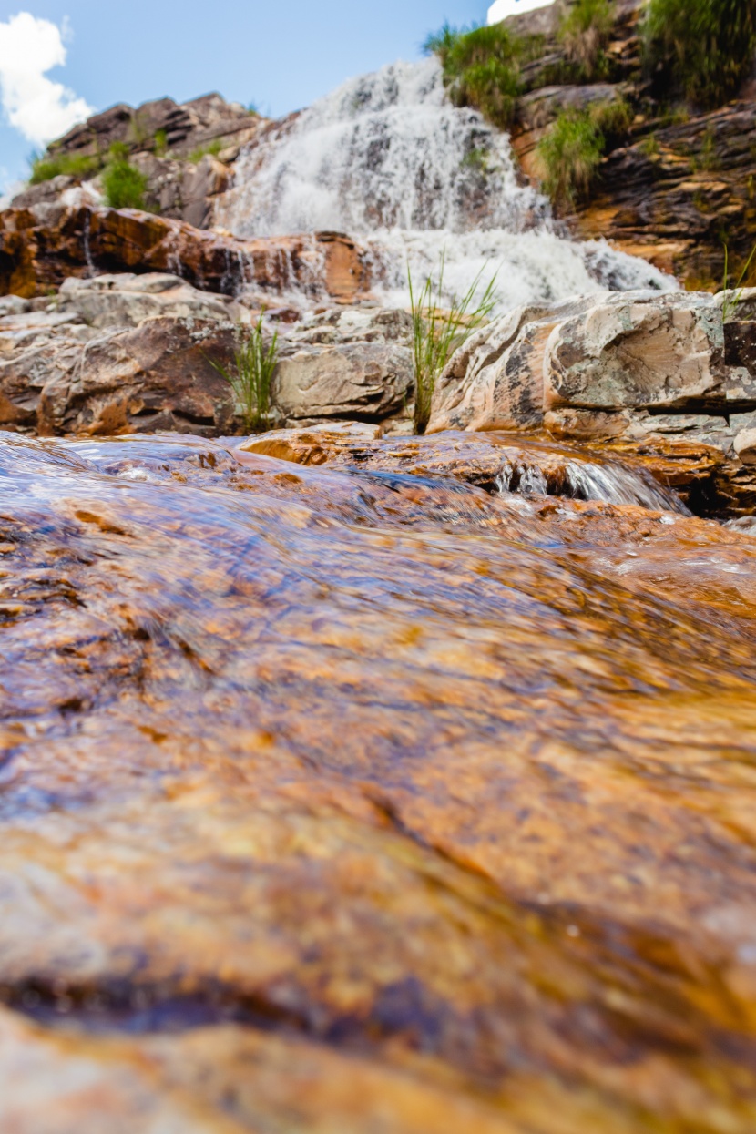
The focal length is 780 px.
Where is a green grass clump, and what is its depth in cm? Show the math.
Location: (441, 332)
Edges: (416, 431), (482, 268)
Span in pixels = √((482 − 416)² + (431 − 268)²) = 176 px
Actual span ≈ 70.9 cm
Depth = focal length × actual span / span in pixels = 780 × 70.9 / 176 = 314.2 cm
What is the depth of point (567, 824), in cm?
117.6
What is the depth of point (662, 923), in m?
1.120
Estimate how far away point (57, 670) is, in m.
1.326
